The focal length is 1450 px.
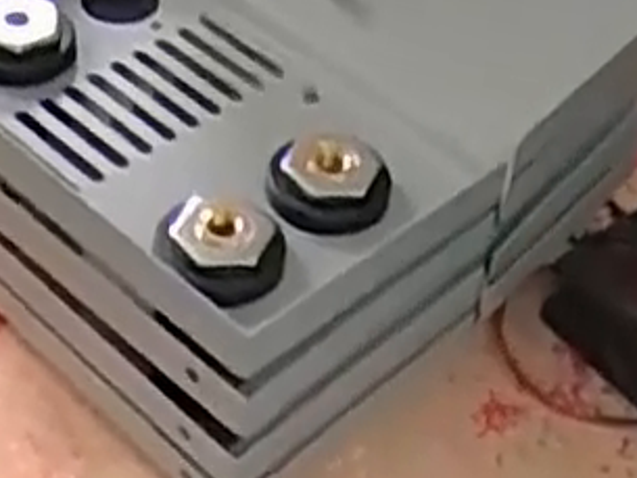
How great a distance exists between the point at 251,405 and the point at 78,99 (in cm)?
10.1

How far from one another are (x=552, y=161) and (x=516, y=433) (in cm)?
8.1

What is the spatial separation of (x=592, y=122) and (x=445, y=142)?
3.9 centimetres

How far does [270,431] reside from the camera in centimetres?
33.0

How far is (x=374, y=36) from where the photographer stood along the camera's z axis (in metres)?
0.389

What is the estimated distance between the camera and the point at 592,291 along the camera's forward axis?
0.420m

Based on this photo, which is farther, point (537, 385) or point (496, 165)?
point (537, 385)

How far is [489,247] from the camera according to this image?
1.232 feet

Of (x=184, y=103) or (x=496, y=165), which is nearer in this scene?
(x=496, y=165)

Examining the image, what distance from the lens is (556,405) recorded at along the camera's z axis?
0.408m

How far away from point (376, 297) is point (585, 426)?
0.104 m

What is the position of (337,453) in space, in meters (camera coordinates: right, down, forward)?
(0.005, 0.060, 0.404)

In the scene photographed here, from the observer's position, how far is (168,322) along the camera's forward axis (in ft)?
1.070

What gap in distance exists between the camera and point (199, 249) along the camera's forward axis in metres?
0.328

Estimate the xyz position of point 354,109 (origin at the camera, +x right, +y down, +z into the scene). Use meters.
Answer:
(0.009, -0.034, 0.378)

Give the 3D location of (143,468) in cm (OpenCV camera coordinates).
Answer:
(-4.7, 6.1, 38.4)

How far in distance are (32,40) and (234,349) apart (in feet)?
0.402

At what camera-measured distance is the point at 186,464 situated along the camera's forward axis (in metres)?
0.356

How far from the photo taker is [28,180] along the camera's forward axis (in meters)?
0.341

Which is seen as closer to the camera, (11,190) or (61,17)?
(11,190)

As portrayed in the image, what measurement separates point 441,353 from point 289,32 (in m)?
0.099
